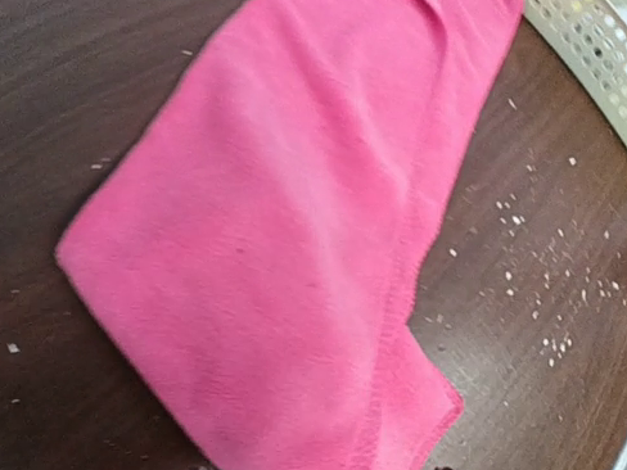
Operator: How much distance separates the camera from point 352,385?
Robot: ~6.0 inches
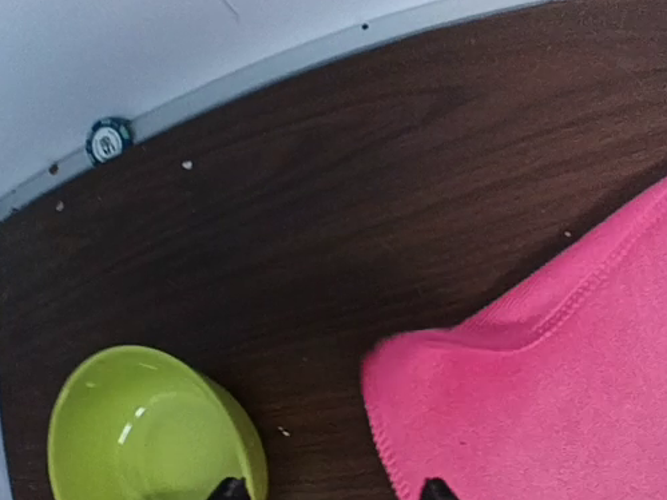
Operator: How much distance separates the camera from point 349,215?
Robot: ~8.5 inches
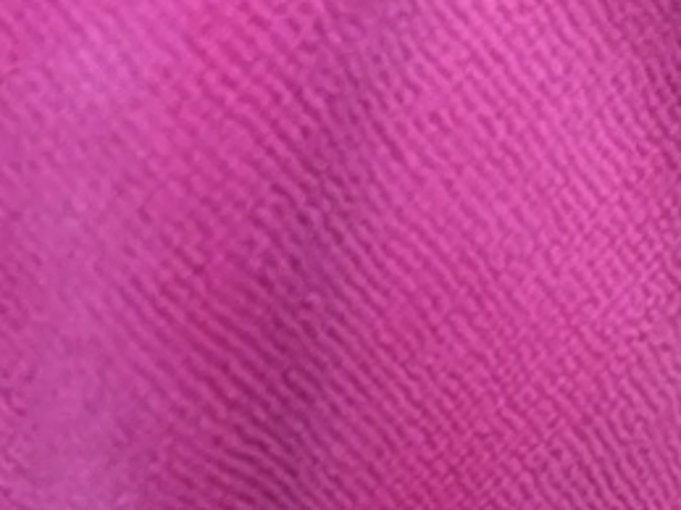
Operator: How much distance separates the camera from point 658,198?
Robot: ~2.5 inches
